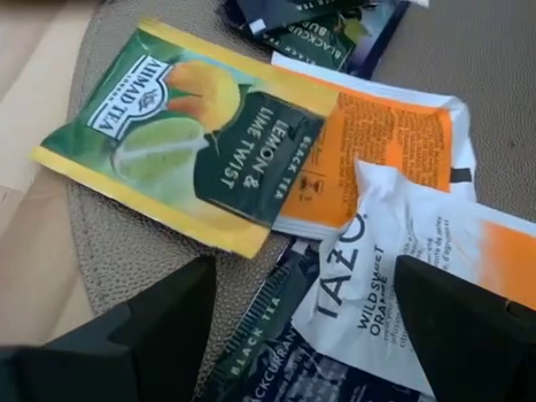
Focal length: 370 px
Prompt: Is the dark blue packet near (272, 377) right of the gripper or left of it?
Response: Left

